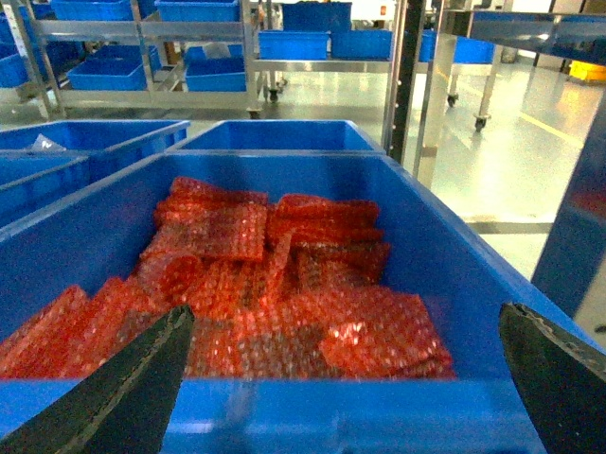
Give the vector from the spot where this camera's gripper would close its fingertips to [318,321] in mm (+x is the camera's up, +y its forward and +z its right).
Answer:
(-41, 185, -2)

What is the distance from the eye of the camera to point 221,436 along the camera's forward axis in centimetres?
12.3

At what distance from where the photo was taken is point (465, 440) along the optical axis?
129 mm

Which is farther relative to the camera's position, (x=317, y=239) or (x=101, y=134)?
(x=101, y=134)

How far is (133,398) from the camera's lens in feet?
0.235

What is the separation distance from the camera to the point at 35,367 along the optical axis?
23.7cm

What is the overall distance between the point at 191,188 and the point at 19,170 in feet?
0.898

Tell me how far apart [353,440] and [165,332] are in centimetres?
7.9

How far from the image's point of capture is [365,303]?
0.978 feet

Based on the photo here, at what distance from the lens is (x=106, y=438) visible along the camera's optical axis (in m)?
0.065

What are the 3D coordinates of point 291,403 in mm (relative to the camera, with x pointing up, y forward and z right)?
(-59, 133, -6)

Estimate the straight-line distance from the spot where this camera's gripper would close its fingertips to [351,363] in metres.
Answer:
0.163

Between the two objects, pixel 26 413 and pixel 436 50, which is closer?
pixel 26 413

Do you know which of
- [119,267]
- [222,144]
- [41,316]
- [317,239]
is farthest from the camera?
[222,144]

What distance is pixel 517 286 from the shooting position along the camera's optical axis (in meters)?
0.207

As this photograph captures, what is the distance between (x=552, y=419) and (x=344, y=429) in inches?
2.58

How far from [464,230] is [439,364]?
99mm

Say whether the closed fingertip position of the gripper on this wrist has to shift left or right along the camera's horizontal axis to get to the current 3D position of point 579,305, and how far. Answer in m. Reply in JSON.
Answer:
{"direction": "right", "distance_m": 0.169}

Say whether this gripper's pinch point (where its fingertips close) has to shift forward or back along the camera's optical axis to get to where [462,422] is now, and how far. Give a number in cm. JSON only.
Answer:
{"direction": "forward", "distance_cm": 2.9}

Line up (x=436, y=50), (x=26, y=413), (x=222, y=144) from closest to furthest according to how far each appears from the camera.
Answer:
(x=26, y=413) → (x=436, y=50) → (x=222, y=144)

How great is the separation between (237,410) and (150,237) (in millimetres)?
400

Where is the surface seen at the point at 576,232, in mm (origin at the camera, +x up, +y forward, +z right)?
(2, 248, 175)

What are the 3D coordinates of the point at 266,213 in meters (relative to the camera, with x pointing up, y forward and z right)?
(0.029, 0.495, -0.055)

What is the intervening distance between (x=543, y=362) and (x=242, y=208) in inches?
17.19

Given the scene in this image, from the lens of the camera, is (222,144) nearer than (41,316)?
No

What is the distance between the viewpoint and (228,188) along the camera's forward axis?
56.8cm

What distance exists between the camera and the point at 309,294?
32.0cm
